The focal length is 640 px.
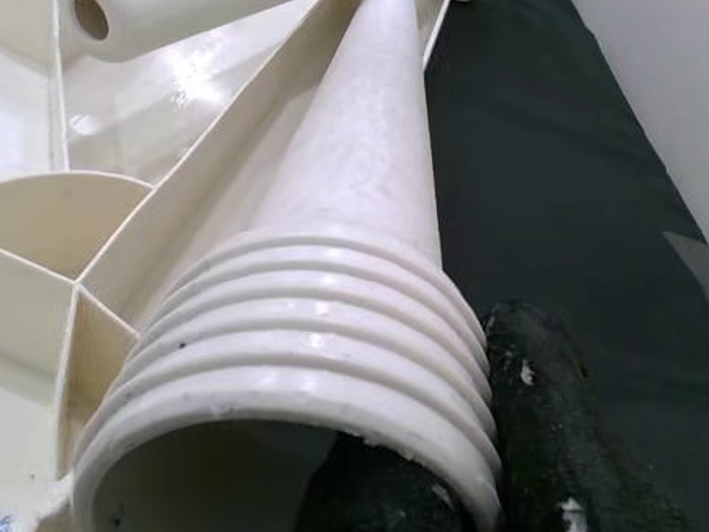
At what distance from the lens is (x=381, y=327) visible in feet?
0.21

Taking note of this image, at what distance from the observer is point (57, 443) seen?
11.4 cm

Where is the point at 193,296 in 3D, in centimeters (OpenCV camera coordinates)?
(-1.8, 0.3, 7.1)

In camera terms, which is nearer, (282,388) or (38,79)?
(282,388)

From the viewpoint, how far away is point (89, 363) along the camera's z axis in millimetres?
135

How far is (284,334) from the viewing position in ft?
0.20

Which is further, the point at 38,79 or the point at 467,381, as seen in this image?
the point at 38,79

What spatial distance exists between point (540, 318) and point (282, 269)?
0.111 feet

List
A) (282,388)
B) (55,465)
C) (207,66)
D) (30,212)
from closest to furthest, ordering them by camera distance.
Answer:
1. (282,388)
2. (55,465)
3. (30,212)
4. (207,66)

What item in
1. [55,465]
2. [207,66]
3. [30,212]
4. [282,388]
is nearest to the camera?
[282,388]

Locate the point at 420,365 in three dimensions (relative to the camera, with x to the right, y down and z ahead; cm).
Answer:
(0.7, 1.0, 6.5)

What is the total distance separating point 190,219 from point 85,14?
0.06 m

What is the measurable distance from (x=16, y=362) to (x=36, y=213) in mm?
49

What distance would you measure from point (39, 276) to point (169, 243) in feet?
0.16

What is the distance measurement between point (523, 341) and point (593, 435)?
0.050ft

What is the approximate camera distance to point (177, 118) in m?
0.23

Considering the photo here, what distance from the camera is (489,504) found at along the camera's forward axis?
61 mm

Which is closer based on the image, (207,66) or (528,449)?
(528,449)

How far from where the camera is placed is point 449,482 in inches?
2.31

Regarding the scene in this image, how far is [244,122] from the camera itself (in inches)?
8.46

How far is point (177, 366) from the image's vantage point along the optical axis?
2.40 inches

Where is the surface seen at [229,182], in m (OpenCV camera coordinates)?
(-0.040, -0.027, 0.208)

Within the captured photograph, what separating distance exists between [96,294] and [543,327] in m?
0.10
